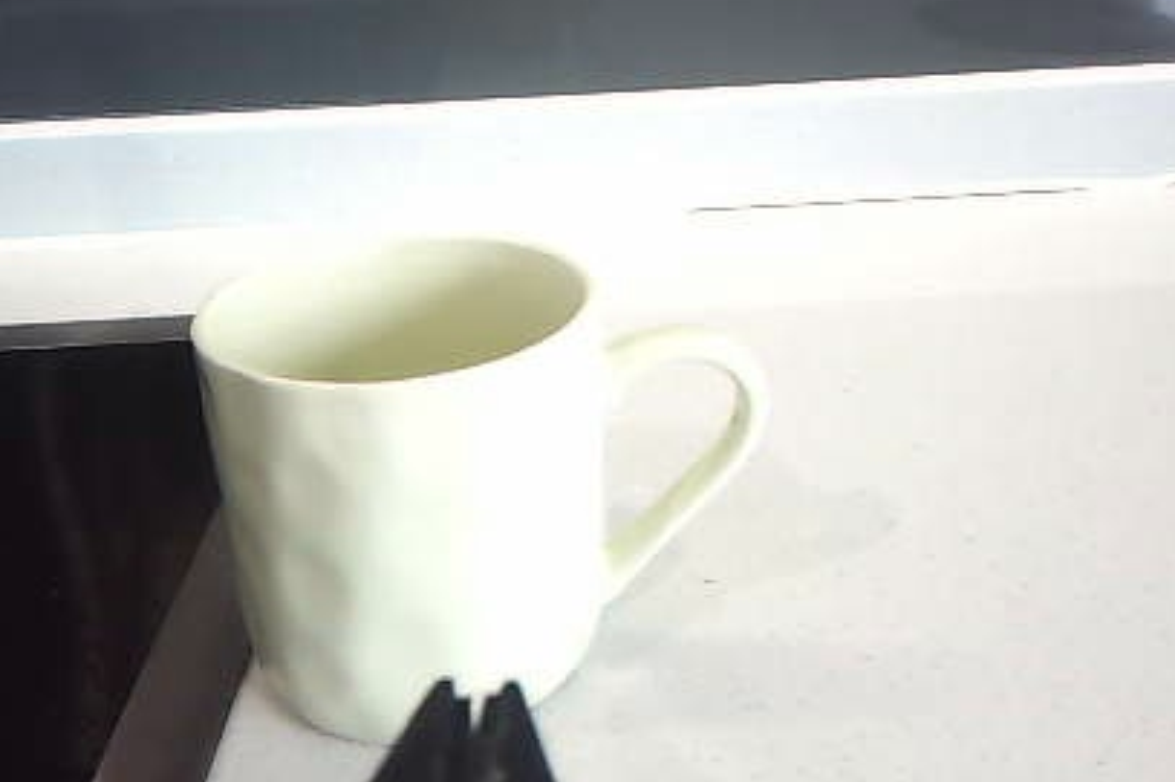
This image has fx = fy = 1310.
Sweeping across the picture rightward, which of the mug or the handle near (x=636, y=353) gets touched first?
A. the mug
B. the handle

A

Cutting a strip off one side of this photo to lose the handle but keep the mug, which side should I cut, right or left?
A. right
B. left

A

